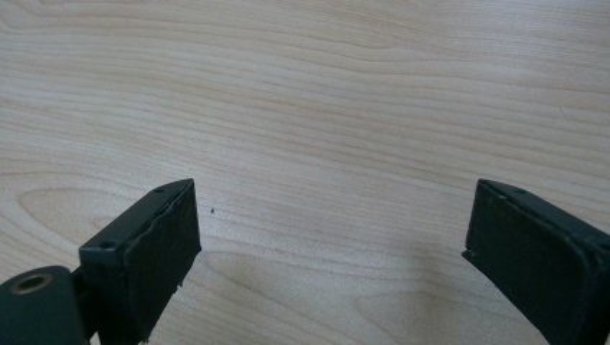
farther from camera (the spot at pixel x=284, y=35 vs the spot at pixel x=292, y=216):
spot at pixel x=284, y=35
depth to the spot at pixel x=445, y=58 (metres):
0.159
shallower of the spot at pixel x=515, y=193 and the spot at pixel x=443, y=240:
spot at pixel x=515, y=193
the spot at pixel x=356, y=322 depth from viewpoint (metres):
0.104
